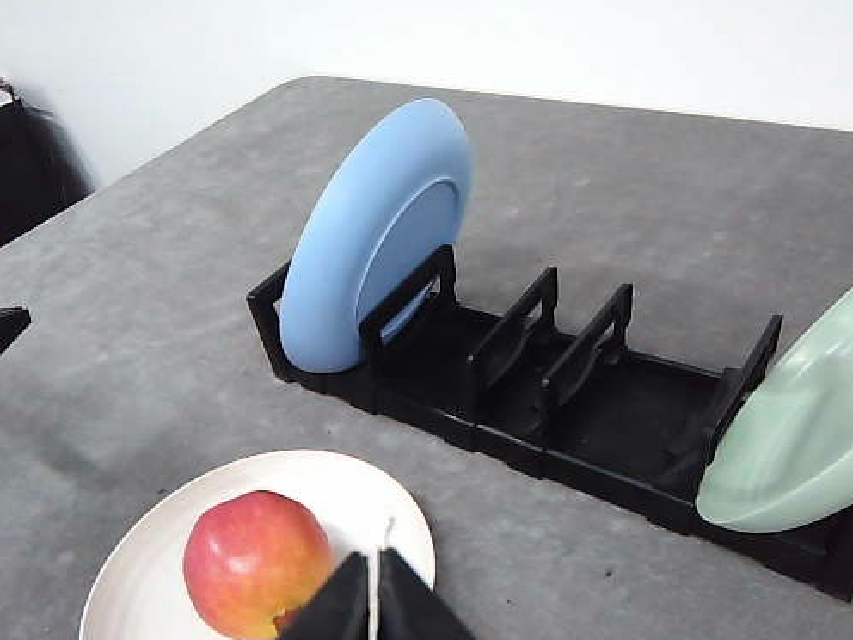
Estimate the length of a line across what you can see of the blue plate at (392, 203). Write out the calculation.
True span ≈ 18.2 cm
Edge pixels: (284, 348), (459, 122)
Apparent span = √((459 - 284)² + (348 - 122)²) = 286 px
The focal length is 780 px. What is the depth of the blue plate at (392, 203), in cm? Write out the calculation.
Depth = focal length × true span / apparent span = 780 × 18.2 / 286 = 49.6 cm
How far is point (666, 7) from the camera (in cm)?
73.9
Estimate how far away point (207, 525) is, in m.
0.414
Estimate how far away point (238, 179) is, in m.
0.890
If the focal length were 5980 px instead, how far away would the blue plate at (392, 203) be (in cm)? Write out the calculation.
Depth = focal length × true span / apparent span = 5980 × 18.2 / 286 = 380.5 cm
